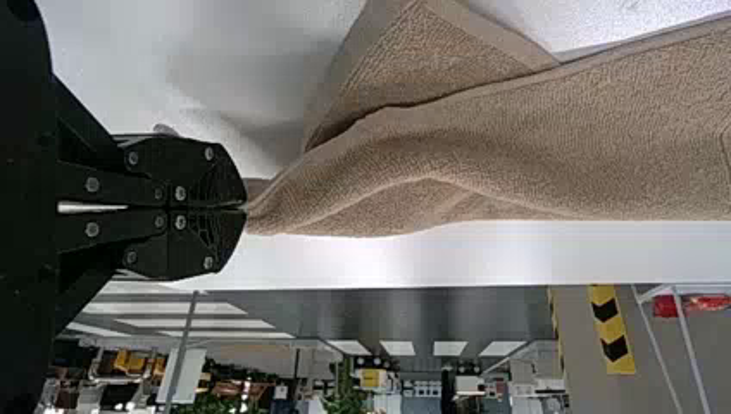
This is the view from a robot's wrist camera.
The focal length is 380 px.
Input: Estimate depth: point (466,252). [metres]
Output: Close to 0.427 metres.
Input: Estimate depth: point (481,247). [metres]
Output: Close to 0.411 metres.
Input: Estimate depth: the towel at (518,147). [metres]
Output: Close to 0.229 metres.
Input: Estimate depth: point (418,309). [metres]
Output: Close to 4.249 metres.
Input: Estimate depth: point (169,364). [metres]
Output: Close to 6.640 metres.
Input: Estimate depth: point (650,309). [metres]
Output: Close to 1.838 metres.
